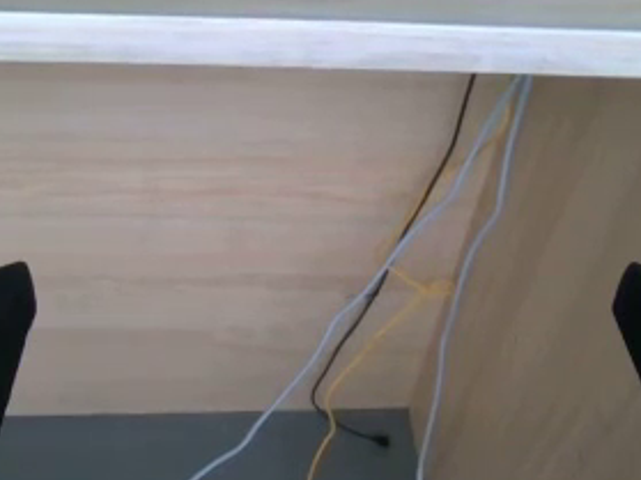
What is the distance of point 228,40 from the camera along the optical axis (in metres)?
0.304

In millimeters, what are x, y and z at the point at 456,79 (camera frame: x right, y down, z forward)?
(141, -168, 848)

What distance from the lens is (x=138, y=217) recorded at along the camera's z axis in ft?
3.076

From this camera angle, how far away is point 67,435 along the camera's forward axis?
1.145m

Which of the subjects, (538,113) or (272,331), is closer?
(538,113)

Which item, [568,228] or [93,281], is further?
[93,281]

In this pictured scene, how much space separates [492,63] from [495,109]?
53.3 cm

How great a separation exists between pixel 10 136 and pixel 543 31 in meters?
0.683

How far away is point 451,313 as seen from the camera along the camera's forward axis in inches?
41.14

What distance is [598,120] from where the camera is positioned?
703 millimetres

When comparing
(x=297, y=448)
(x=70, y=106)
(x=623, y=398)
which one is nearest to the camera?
(x=623, y=398)

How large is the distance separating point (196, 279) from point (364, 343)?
0.897 ft

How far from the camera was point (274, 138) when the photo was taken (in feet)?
2.887

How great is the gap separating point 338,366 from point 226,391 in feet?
0.595

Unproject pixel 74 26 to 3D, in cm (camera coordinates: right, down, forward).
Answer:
(-9.4, -8.0, 29.4)

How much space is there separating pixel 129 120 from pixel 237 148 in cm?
12.4

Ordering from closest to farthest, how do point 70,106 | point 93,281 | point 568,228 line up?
1. point 568,228
2. point 70,106
3. point 93,281

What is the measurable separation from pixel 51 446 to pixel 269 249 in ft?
1.576

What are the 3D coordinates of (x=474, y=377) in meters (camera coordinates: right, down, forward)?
(0.192, 0.177, 0.974)

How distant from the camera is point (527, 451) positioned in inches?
32.40

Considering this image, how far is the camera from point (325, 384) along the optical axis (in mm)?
1184

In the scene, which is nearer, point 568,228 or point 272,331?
point 568,228

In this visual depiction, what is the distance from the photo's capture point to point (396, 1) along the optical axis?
0.315 metres
